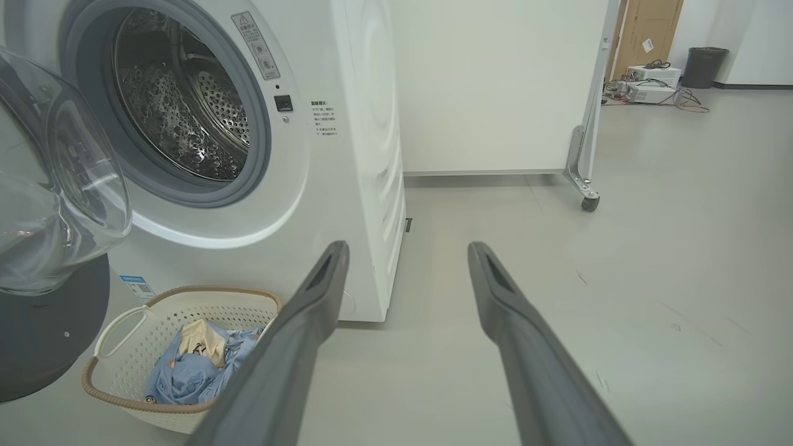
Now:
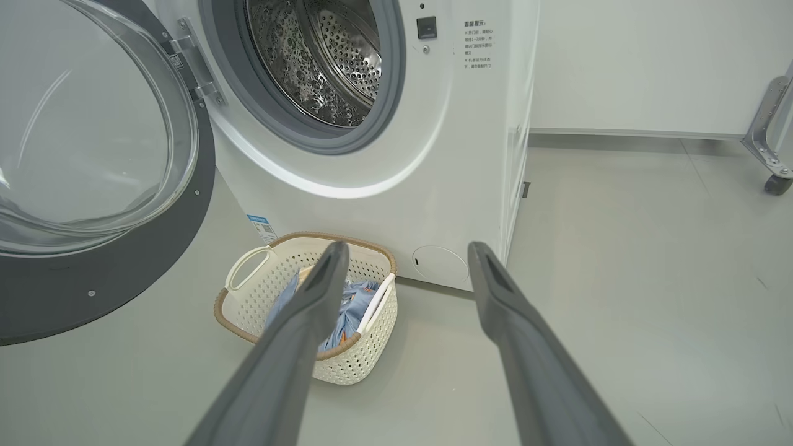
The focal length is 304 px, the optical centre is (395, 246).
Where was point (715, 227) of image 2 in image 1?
[550, 242]
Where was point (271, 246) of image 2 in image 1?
[148, 306]
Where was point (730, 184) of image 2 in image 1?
[560, 207]
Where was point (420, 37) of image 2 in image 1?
[279, 110]
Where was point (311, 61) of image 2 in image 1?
[191, 116]
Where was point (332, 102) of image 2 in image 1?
[215, 155]
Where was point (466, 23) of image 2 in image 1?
[312, 103]
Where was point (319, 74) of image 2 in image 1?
[200, 129]
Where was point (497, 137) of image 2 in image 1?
[354, 188]
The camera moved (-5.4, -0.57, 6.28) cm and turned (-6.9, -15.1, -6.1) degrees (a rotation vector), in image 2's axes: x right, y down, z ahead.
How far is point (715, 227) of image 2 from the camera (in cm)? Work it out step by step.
In image 1: (550, 242)
Lens distortion: too large to triangulate
Depth by eye ≈ 59.5 cm
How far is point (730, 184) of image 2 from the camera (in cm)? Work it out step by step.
In image 1: (560, 207)
Lens distortion: too large to triangulate
Depth by eye ≈ 68.9 cm
